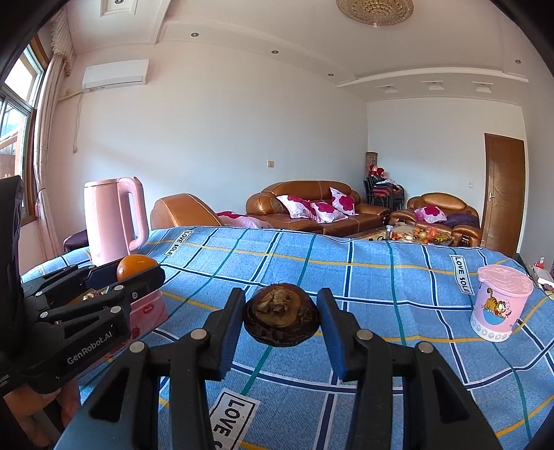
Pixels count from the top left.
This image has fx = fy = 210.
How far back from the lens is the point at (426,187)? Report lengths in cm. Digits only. 321.4
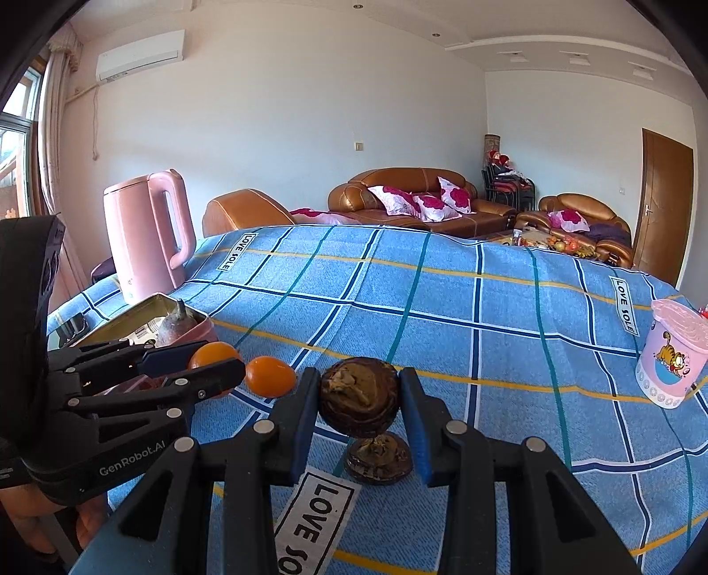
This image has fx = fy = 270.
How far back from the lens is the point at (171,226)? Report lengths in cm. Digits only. 38.0
